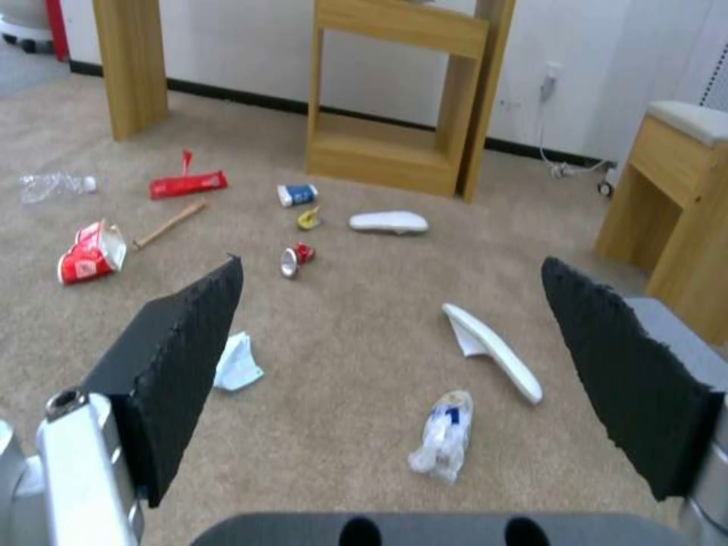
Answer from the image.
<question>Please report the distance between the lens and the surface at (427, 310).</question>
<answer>89.6 cm</answer>
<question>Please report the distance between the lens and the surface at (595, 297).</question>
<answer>9.2 cm</answer>
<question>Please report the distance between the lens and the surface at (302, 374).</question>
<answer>70.0 cm</answer>
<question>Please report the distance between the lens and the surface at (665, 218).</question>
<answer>117.0 cm</answer>
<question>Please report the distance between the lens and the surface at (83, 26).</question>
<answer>171.5 cm</answer>
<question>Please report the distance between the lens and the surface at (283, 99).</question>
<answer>186.2 cm</answer>
